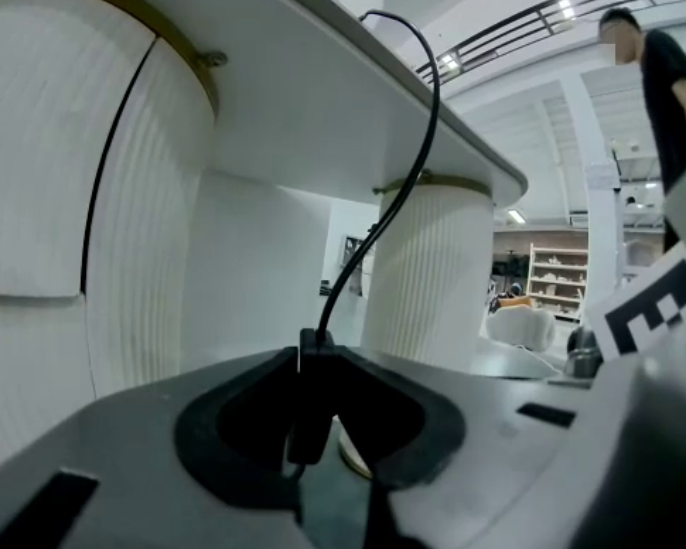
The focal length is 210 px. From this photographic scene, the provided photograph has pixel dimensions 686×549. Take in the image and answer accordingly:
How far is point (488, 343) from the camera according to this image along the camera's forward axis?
6.606 feet

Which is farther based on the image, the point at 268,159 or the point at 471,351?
the point at 471,351

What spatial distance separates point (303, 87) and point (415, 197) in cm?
30.5

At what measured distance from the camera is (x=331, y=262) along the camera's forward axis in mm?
4057

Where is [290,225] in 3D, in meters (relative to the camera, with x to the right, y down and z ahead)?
(-0.165, -0.155, 0.652)

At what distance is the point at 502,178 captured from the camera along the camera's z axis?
0.359 meters

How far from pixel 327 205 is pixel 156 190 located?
61.2cm

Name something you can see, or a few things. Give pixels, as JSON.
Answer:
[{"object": "black oblong inline switch", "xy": [309, 401]}, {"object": "cord", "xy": [429, 137]}]

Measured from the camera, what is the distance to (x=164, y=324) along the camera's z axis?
0.662 ft

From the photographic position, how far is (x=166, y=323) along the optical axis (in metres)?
0.206

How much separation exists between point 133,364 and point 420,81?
16.84 inches

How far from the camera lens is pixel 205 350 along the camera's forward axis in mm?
561

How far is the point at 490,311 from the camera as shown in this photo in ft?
8.516

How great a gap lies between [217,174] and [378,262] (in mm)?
498

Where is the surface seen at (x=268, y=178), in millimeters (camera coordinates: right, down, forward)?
(-207, -268, 534)

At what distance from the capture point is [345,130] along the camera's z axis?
0.282 metres

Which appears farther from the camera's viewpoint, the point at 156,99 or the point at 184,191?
the point at 184,191
